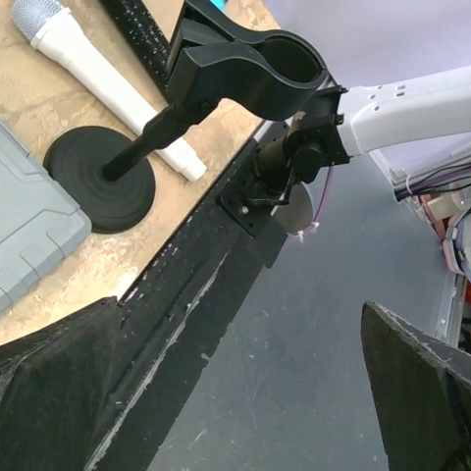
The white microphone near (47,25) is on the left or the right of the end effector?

left

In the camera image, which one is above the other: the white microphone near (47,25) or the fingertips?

the white microphone near (47,25)

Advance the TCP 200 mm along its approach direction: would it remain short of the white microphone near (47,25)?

yes

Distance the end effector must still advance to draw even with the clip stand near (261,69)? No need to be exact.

0.16 m

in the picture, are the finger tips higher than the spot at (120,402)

yes

